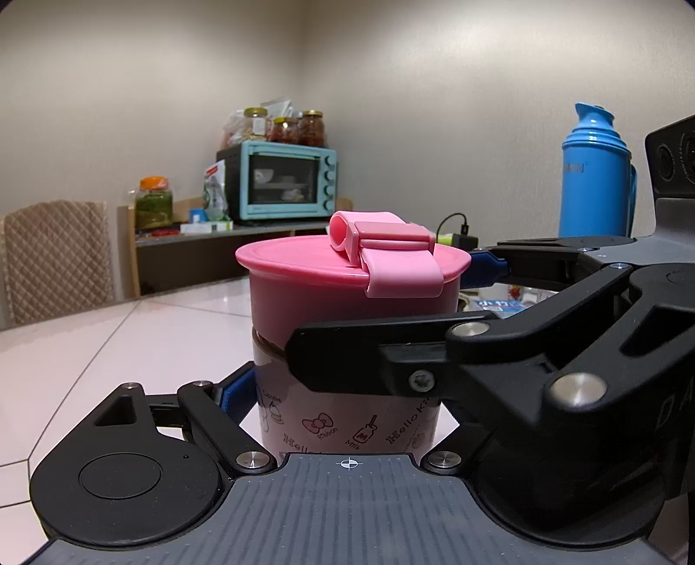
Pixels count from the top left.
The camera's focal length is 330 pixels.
Q1. Find the depth of pixel column 140, row 337. Use m. Roughly is fine. Return JSON.
A1. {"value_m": 0.33}

Q2. Distance to pixel column 218, row 98 exceeds distance to pixel column 389, row 439 by how much in m? Roughly is fine. Return JSON.
A2. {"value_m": 1.02}

Q3. Which object, pixel column 236, row 48 or pixel column 461, row 121, has more distance to the camera? Return JSON.
A3. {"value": "pixel column 236, row 48"}

Q4. Estimate the distance between the camera and pixel column 312, row 146. Use m. Roughly is fine. Return JSON.
A4. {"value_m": 1.23}

